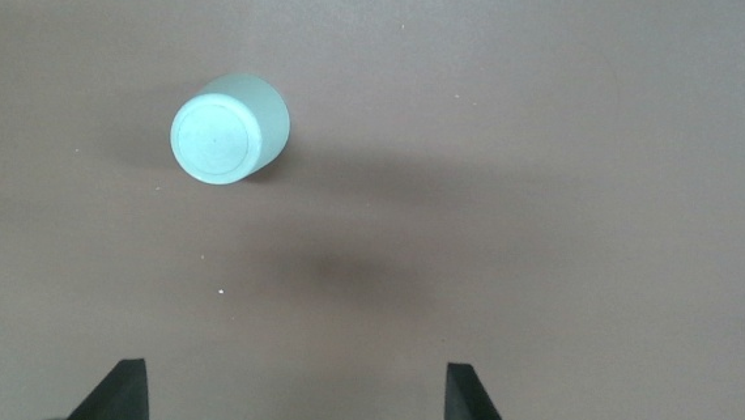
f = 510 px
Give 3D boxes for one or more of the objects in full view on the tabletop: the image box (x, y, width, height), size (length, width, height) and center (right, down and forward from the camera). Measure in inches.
light blue cup: [170, 75, 120, 109]; [2.4, 2.4, 3.4]; [-3.6, -2.4, 13.3] in

